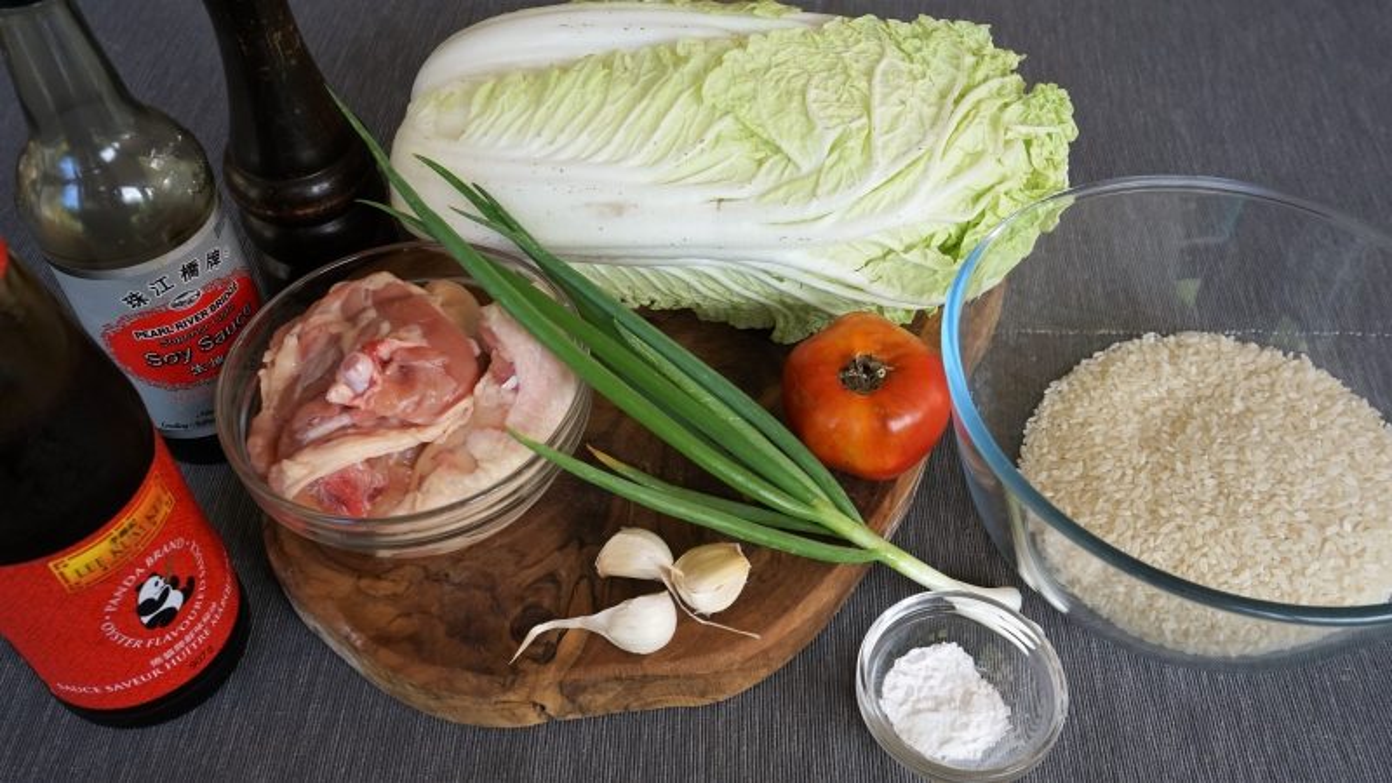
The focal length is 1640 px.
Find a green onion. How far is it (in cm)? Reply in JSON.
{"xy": [669, 406], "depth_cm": 64.5}
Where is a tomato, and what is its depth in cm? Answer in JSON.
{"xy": [865, 395], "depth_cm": 66.9}
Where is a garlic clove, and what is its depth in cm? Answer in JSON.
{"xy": [622, 625], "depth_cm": 63.1}
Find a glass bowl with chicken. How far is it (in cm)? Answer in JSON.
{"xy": [394, 406], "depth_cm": 64.5}
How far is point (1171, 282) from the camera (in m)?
0.77
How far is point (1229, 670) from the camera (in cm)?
66.5
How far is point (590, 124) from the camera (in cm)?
71.3
